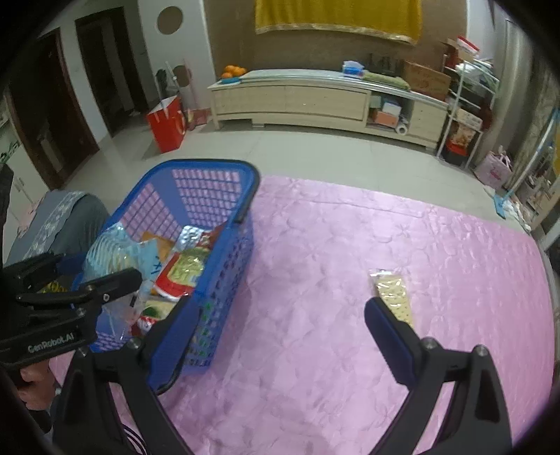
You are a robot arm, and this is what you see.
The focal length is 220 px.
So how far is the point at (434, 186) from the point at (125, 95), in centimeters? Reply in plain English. The distance separating the point at (434, 186) and the point at (125, 95) is roughly 420.6 cm.
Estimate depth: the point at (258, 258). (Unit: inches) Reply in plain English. From where the picture was taken, the point at (258, 258) is about 12.3 in away.
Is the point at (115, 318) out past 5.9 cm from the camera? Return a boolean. true
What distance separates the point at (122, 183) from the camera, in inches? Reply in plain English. Measured from the camera, the point at (122, 183) is 48.9 in away.
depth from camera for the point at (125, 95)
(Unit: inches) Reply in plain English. Seen from the camera, the point at (125, 95) lies at a depth of 87.1 in.
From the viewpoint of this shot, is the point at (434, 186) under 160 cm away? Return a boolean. true
